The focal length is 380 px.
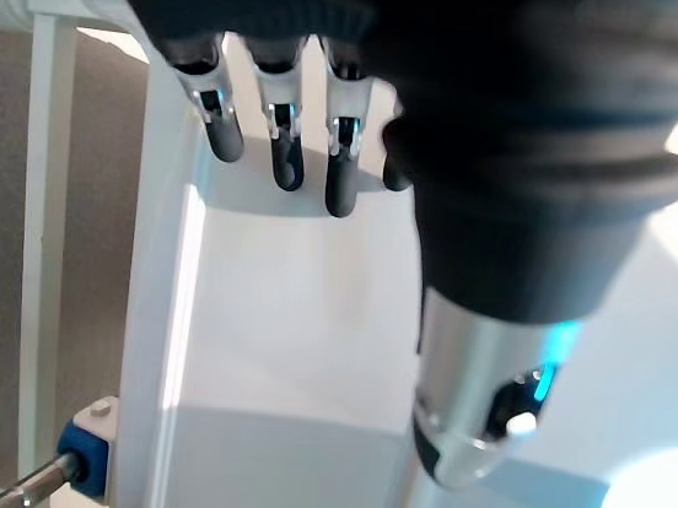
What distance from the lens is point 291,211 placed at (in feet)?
0.584

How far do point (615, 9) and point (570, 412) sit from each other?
15.7 centimetres

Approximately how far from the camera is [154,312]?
0.195 metres

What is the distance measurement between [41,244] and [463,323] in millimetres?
389

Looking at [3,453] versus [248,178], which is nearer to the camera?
[248,178]

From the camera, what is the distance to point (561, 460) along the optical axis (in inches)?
6.10

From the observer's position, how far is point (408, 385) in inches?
6.59

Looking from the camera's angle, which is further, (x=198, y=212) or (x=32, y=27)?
(x=32, y=27)

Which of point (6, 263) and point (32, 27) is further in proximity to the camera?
point (6, 263)

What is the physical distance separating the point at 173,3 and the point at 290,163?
0.330ft

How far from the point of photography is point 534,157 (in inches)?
2.03

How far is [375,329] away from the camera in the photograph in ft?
0.557

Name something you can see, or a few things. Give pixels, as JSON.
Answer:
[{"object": "blue fitting", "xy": [86, 448]}, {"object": "white bed panel", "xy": [295, 345]}]

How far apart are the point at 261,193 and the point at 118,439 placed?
0.163m

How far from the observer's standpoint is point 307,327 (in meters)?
0.176

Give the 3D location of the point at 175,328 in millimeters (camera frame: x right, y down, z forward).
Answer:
(-82, 37, 186)

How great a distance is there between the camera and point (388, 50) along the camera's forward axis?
0.058 metres

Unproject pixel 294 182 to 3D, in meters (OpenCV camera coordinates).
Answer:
(-0.020, -0.032, 0.175)
